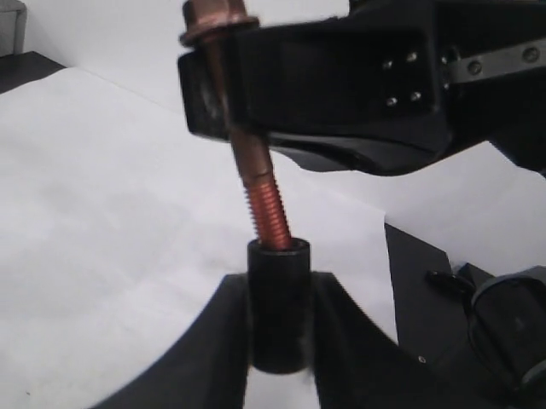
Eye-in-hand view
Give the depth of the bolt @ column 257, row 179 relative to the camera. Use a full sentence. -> The bolt @ column 257, row 179 has a depth from the camera of 10.8cm.
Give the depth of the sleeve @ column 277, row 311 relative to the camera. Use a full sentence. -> The sleeve @ column 277, row 311 has a depth from the camera of 10.5cm.
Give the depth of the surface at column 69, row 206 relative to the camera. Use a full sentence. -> The surface at column 69, row 206 has a depth from the camera of 46.2cm.
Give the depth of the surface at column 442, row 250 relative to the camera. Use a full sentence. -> The surface at column 442, row 250 has a depth from the camera of 68.2cm.
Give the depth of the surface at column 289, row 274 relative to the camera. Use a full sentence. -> The surface at column 289, row 274 has a depth from the camera of 10.4cm.
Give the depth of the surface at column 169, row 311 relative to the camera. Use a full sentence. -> The surface at column 169, row 311 has a depth from the camera of 40.8cm.
